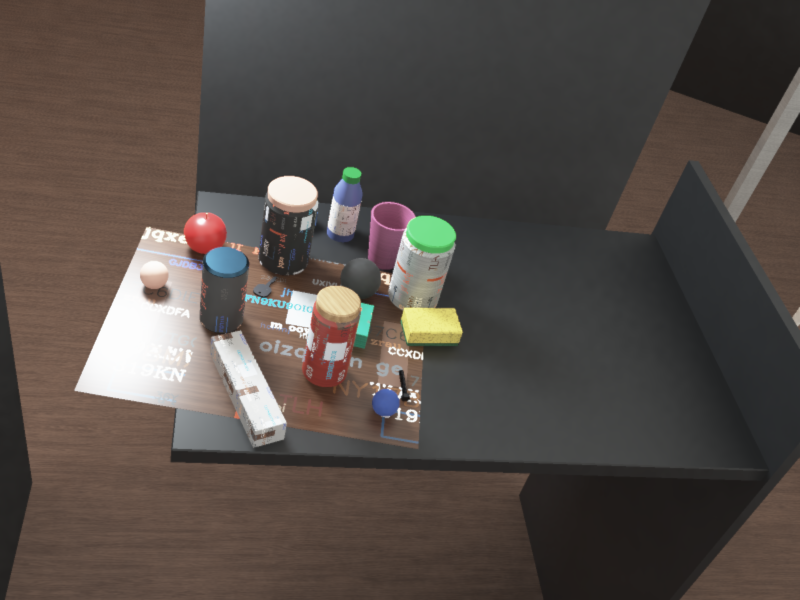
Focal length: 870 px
What depth does the camera see the jar at (x=331, y=336) at (m)?

about 1.20 meters

How far does the can at (x=223, y=289) lie from the point of view of this shot (m)?

about 1.25 meters

What is the depth value of the surface at (x=361, y=598) (m)?

about 2.06 meters

distance from camera to the ball at (x=385, y=402) (m)?

about 1.24 meters

